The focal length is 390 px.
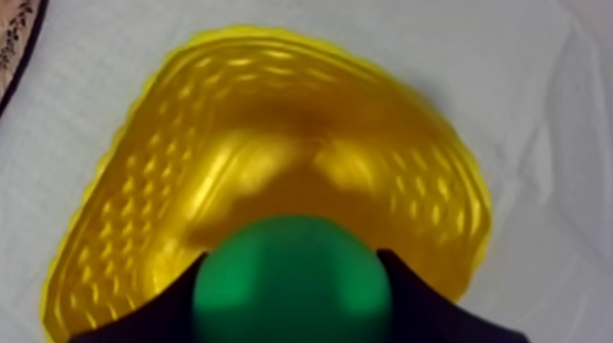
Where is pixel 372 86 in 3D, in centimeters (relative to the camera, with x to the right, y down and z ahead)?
(3.0, -3.9, 17.3)

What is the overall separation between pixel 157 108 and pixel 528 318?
13.01 inches

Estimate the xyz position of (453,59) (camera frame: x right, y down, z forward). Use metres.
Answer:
(0.113, -0.087, 0.274)

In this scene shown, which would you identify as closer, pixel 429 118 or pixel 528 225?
pixel 429 118

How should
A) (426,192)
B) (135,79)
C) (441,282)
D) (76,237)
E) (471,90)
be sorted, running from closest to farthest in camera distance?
(76,237)
(441,282)
(426,192)
(135,79)
(471,90)

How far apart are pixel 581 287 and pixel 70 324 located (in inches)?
16.18

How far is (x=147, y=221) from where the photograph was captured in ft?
0.710

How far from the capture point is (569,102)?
0.942ft

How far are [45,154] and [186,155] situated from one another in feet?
0.403

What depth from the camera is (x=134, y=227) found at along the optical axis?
0.203 meters

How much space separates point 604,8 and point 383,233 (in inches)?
12.18

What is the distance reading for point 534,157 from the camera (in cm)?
28.2

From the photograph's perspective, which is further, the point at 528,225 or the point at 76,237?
the point at 528,225

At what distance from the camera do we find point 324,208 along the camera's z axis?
0.262 metres

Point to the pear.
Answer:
(292, 286)

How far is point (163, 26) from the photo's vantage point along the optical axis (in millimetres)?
251

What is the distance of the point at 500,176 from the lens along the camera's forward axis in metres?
0.278

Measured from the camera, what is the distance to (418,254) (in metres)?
0.219
